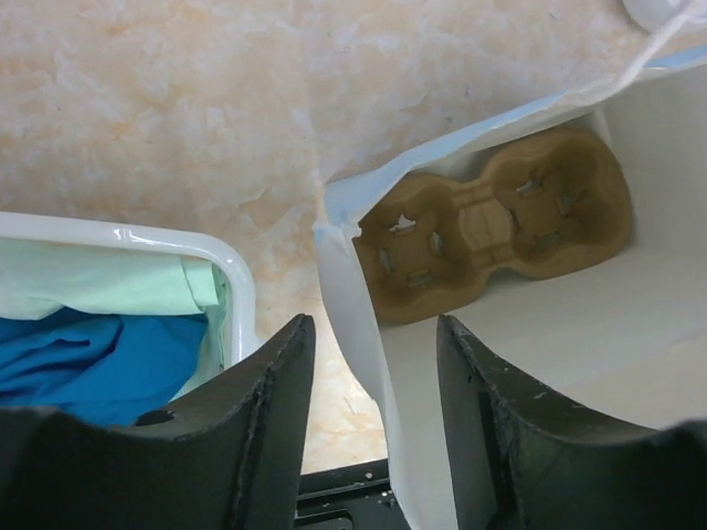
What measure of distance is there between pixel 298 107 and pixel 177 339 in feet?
0.651

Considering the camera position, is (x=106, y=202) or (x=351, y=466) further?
(x=351, y=466)

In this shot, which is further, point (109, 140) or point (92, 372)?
point (109, 140)

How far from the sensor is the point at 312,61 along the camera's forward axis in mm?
371

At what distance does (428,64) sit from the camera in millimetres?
377

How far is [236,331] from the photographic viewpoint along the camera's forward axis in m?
0.301

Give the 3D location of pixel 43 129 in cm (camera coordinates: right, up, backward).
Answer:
(-23.5, 10.3, -36.9)

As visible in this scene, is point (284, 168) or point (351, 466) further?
point (351, 466)

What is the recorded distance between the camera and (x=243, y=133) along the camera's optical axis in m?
0.378

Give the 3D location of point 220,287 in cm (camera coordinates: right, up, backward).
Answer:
(-8.4, -1.4, -30.5)

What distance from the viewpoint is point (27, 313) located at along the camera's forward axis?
11.30 inches

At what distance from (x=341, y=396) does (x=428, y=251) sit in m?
0.158

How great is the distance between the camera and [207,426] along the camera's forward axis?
0.065 meters

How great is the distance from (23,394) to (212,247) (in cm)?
16.3

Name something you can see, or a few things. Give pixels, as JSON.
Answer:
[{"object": "carrier", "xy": [496, 221]}]

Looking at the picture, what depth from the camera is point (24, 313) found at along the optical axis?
0.287 metres

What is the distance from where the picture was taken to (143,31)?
0.360m

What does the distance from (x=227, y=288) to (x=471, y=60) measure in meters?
0.261
